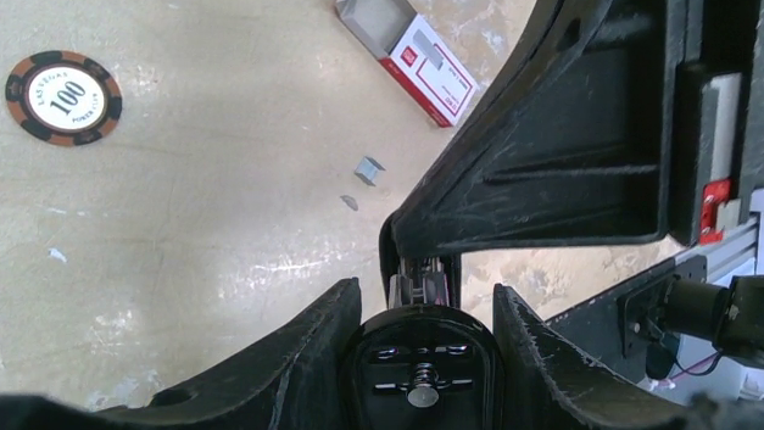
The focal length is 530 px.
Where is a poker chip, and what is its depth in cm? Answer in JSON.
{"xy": [65, 102], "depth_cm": 22.0}
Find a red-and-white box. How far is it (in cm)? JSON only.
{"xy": [380, 17], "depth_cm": 31.5}
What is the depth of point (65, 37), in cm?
21.9
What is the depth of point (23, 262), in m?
0.22
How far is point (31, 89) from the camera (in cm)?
21.2
